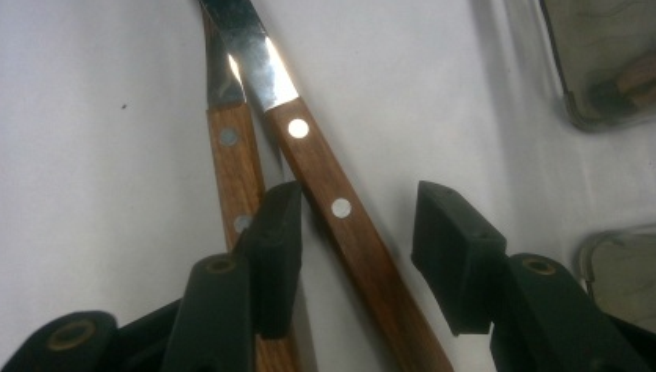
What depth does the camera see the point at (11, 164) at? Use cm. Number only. 11.6
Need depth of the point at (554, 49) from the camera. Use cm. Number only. 11.5
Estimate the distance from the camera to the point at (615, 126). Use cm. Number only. 11.4
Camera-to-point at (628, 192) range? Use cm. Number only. 11.4
